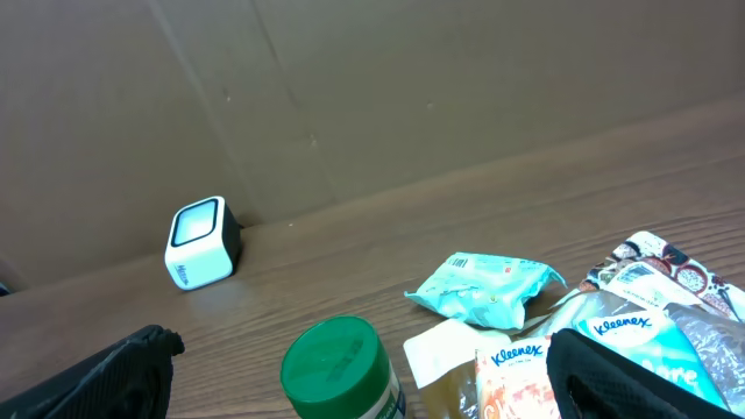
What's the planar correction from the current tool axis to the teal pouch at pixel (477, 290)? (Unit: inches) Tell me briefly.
Go 3.5 inches to the right and 4.8 inches down.
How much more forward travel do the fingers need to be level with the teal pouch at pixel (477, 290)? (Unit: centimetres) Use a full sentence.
Counting only the direction the gripper points, the teal pouch at pixel (477, 290) is ahead of the jaw tips by 18.6 centimetres.
